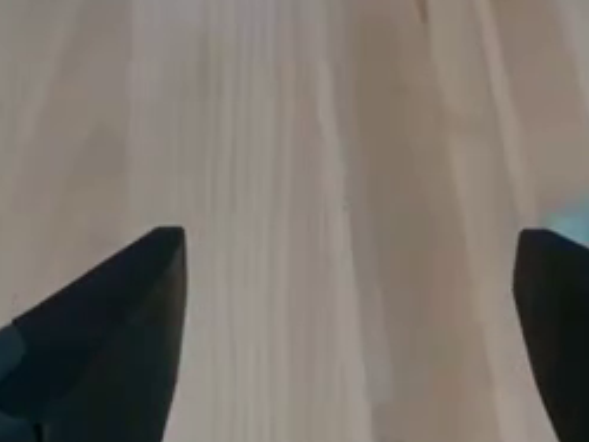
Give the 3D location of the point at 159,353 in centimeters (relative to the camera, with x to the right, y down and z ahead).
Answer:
(-1.6, 1.6, 9.3)

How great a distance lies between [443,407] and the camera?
0.353m

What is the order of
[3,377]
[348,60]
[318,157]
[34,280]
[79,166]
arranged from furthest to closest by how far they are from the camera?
1. [348,60]
2. [318,157]
3. [79,166]
4. [34,280]
5. [3,377]

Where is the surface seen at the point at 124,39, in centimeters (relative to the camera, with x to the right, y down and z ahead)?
(-7.7, -8.2, 33.6)

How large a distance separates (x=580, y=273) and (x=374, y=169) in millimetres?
302

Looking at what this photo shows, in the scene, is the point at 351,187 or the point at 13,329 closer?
the point at 13,329

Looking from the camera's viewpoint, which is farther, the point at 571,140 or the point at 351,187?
the point at 571,140

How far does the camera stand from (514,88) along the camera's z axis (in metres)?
0.435

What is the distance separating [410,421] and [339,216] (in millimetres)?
98

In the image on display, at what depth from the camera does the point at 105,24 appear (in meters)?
0.336

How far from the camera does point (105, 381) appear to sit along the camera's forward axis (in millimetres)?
74

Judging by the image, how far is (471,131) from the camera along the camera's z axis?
41.7cm

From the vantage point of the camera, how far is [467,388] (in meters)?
0.359

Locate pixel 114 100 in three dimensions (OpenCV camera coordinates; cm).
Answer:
(-7.7, -5.2, 32.3)

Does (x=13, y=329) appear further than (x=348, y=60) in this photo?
No

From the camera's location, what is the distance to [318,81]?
352 mm

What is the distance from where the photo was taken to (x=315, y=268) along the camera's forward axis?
12.39 inches

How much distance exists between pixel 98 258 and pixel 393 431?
5.89 inches

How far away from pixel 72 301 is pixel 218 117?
0.836 feet

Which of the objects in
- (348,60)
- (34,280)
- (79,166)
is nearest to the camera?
(34,280)

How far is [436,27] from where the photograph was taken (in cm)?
44.0

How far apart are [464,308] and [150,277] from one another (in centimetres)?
30.3
